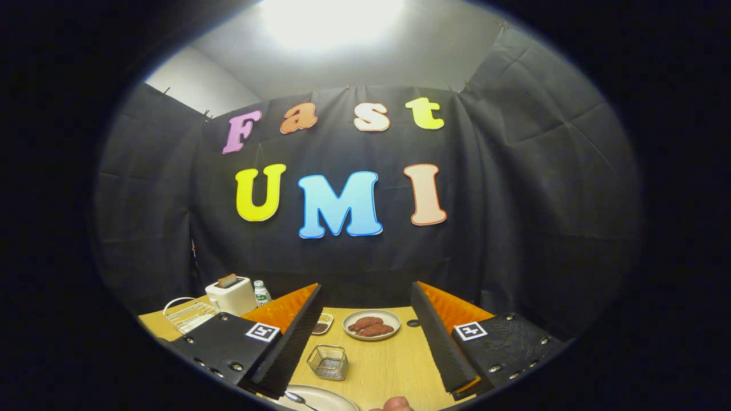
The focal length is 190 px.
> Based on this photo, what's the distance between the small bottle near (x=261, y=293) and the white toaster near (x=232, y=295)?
Roughly 0.127 m in a straight line.
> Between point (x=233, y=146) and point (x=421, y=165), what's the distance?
My estimate is 1.075 m.
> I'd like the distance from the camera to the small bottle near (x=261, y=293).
The camera is 0.530 m from the small bottle near (x=261, y=293).
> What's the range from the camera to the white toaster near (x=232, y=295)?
0.470 m or so.
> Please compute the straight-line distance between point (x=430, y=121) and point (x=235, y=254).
That's roughly 1.329 m.
